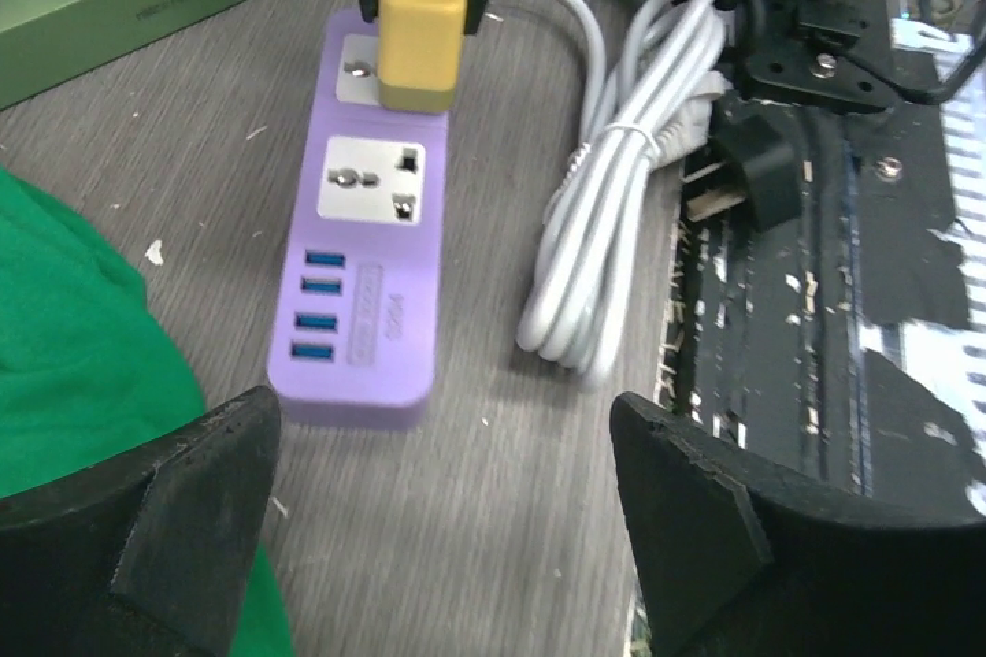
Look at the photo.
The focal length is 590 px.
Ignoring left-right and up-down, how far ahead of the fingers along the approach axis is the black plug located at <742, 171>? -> around 3.8 in
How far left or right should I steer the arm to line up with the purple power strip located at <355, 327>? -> 1.0 in left
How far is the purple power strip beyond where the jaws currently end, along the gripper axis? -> around 1.2 in
